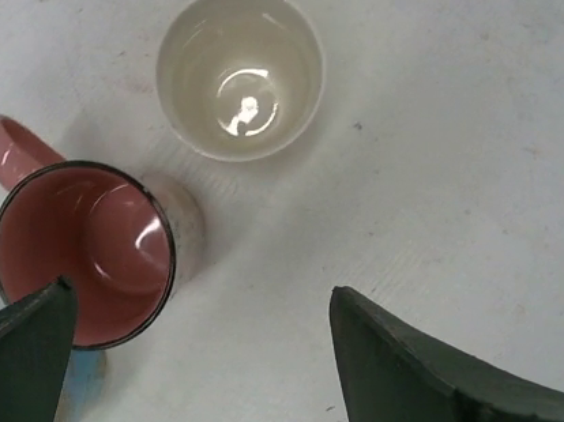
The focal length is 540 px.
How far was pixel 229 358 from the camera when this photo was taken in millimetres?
351

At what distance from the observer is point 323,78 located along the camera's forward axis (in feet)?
0.804

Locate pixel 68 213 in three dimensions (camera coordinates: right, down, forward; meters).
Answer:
(-0.125, 0.001, 0.303)

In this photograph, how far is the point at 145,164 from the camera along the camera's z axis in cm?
34.4

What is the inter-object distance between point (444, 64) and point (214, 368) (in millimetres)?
242

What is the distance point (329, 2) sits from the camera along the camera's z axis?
34.3 cm

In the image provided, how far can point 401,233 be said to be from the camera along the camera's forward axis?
351 millimetres

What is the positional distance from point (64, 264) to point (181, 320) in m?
0.089

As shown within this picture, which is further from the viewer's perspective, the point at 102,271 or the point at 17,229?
the point at 102,271

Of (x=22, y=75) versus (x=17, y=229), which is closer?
(x=17, y=229)

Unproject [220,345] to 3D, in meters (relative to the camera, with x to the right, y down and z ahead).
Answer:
(-0.041, 0.089, 0.350)

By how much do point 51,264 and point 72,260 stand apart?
0.035 m

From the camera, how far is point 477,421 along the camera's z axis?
6.7 cm

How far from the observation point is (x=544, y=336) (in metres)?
0.356

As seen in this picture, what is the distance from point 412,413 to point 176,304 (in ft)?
0.909

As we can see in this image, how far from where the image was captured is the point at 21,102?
0.339 metres

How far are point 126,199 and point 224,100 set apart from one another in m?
0.089

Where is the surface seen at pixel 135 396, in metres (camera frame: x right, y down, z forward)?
(-0.099, 0.127, 0.350)

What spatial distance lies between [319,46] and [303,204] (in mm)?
124

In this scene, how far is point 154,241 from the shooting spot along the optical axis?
0.338 m

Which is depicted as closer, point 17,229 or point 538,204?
point 17,229
